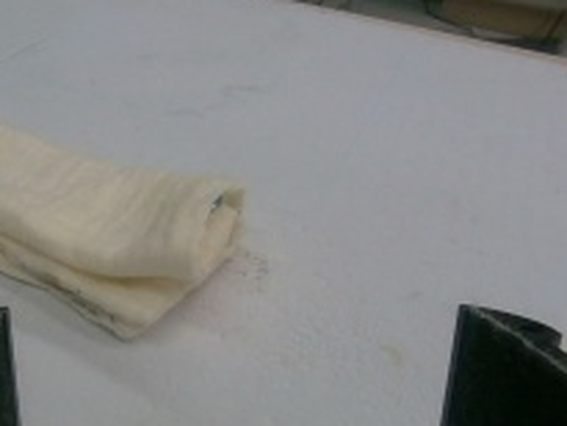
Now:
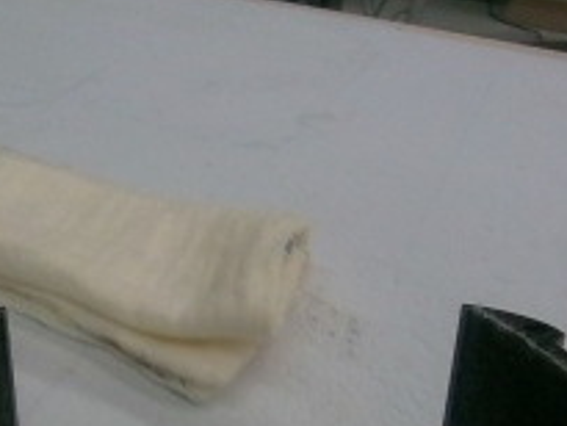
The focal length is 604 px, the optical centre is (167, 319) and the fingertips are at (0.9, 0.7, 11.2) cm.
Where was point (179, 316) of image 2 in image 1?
[112, 256]
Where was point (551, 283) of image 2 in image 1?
[439, 231]
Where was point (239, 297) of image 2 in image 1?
[166, 238]
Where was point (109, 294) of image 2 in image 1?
[50, 234]
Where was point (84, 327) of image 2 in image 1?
[27, 267]
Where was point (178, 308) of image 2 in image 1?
[113, 249]
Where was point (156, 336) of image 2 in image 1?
[91, 274]
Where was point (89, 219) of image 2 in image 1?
[45, 176]
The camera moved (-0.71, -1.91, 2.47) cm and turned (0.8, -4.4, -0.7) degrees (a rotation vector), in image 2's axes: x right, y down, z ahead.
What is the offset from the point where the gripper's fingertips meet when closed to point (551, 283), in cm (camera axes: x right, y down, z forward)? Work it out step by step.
In image 1: (439, 231)
Lens distortion: small
Without the rotation = (439, 231) rotated by (-0.8, 4.4, 0.7) degrees = (497, 240)
Disparity in x = 497 - 551 = -54 px
Pixels from centre = 497 - 167 = 330 px
Depth = (focal length * move right - pixels from centre * move ahead) / disparity = (604 * (-0.71) - 330 * 2.47) / (-54) = (-428.84 - 815.1) / (-54) = -1243.94 / (-54) = 23.0 cm
Right of the camera ~ 14.8 cm
Down from the camera ~ -1.4 cm
Offset = (right, down, depth) - fingertips = (14.8, -1.4, 23.0) - (0.9, 0.7, 11.2) = (13.9, -2.1, 11.8) cm
Between the fingers? no
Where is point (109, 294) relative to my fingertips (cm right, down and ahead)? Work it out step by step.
In image 1: (50, 234)
Lens distortion: small
Without the rotation = (50, 234) rotated by (-0.8, 4.4, 0.7) degrees = (99, 242)
Disparity in y = 242 - 294 = -52 px
Pixels from centre = 242 - 319 = -77 px
Depth = (focal length * move down - pixels from centre * move ahead) / disparity = (604 * (-1.91) - (-77) * 2.47) / (-52) = (-1153.64 - (-190.19)) / (-52) = -963.45 / (-52) = 18.5 cm
Right of the camera = (x - centre x) * depth / focal length = (109 - 167) * 18.5 / 604 = -1.8 cm
Down from the camera = (y - centre y) * depth / focal length = (294 - 319) * 18.5 / 604 = -0.8 cm
Offset = (right, down, depth) - fingertips = (-1.8, -0.8, 18.5) - (0.9, 0.7, 11.2) = (-2.7, -1.5, 7.3) cm
Between the fingers? no
